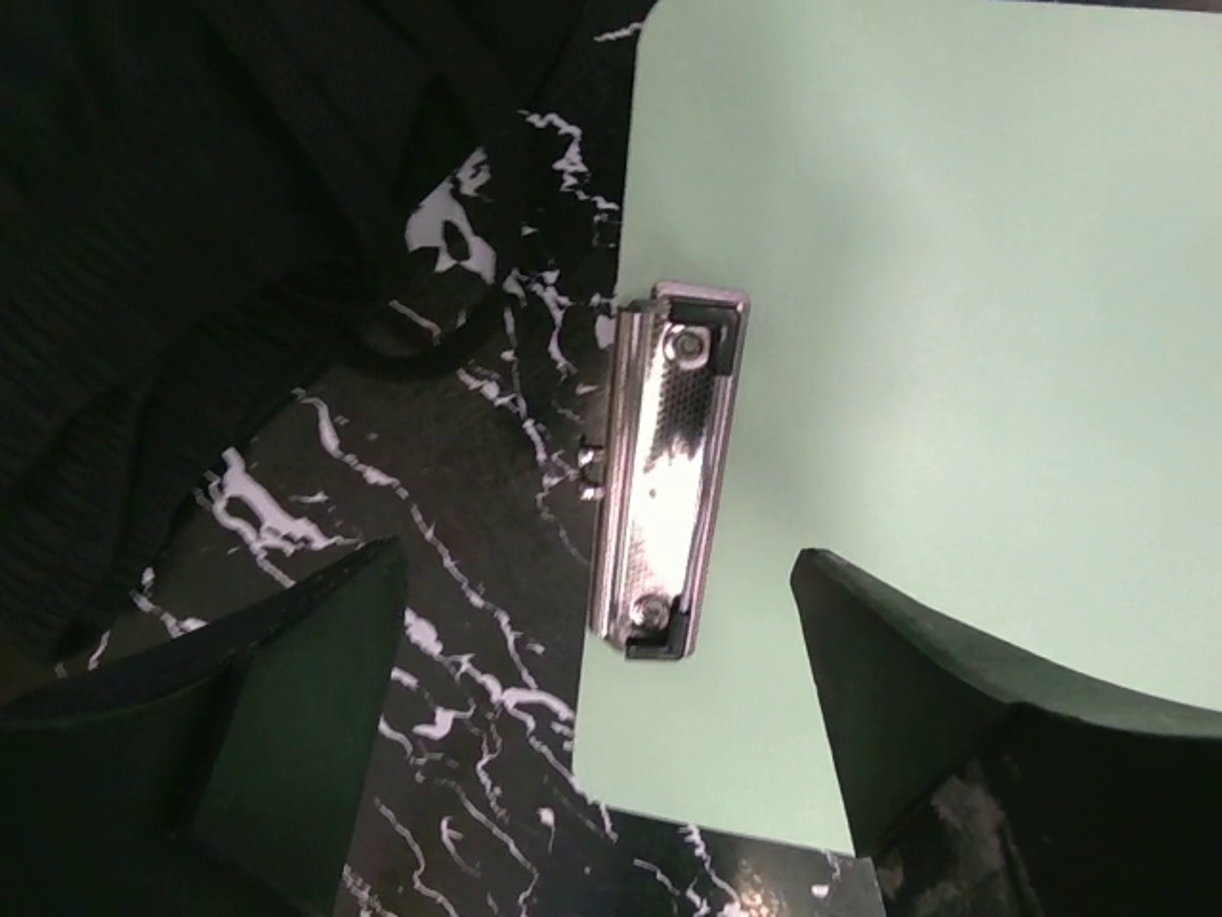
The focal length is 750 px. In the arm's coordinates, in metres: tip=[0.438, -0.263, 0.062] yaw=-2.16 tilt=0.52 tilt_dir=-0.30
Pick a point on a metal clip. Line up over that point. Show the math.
Metal clip: at (655, 476)
Going straight down, the gripper lands at: (628, 495)
Offset right in the picture ≈ 0.007 m
Offset up in the picture ≈ 0.006 m
Picture right, in the arm's axes = (cos(yaw), sin(yaw)) = (cos(-2.16), sin(-2.16)) = (-0.556, -0.831)
Picture up, in the arm's axes = (-sin(yaw), cos(yaw)) = (0.831, -0.556)
Move = offset right × picture right + offset up × picture up = 0.007 × (-0.556, -0.831) + 0.006 × (0.831, -0.556) = (0.001, -0.009) m
New position = tip + move = (0.438, -0.263) + (0.001, -0.009) = (0.439, -0.272) m
Length of the move = √(0.001² + (-0.009)²) = 0.009 m
Lined up before the move (within 0.02 m)? 0.009 < 0.02, so yes
